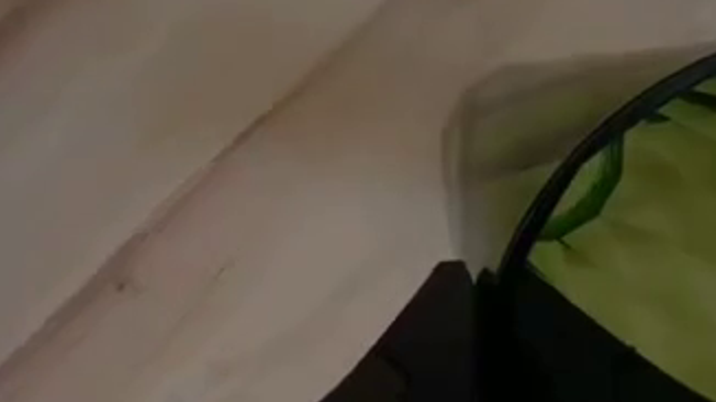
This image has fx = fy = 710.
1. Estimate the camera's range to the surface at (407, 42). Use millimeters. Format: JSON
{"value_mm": 262}
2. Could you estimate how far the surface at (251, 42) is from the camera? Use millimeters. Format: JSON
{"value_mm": 251}
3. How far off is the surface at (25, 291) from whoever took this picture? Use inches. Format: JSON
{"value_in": 10.0}
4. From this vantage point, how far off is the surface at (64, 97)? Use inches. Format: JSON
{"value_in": 9.6}
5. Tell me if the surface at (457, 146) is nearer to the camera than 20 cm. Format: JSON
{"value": false}
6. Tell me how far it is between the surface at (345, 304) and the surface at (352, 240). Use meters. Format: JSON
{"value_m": 0.026}
